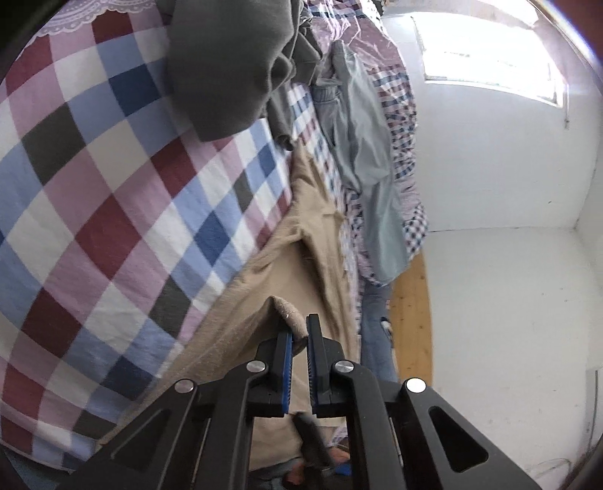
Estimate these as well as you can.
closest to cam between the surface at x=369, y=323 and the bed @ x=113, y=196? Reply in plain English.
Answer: Pretty sure it's the bed @ x=113, y=196.
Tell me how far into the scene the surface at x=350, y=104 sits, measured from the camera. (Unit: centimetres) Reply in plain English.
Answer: 52.1 centimetres from the camera.
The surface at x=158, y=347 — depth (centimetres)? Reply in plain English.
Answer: The camera is 9.6 centimetres from the surface at x=158, y=347.
